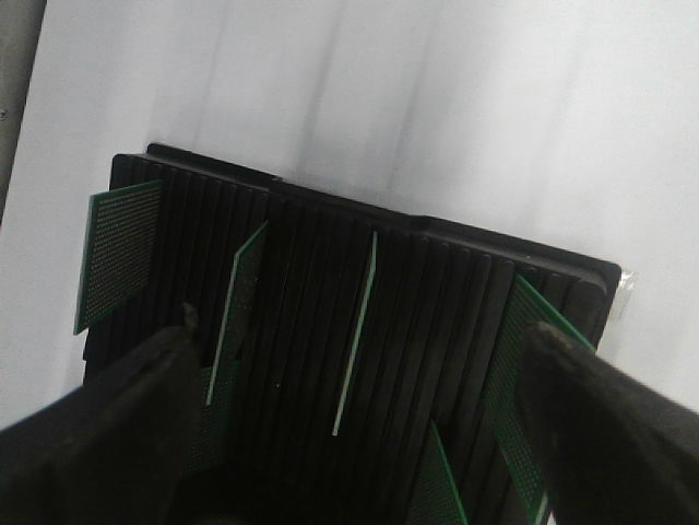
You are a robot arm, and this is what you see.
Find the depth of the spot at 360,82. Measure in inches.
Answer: ~11.7 in
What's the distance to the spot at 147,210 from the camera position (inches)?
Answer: ~10.6 in
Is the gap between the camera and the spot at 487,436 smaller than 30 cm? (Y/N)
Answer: Y
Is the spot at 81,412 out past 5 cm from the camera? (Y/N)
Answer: Y
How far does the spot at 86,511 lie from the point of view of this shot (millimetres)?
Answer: ~71 mm
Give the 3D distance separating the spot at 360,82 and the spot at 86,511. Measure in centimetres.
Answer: ~26.0 cm
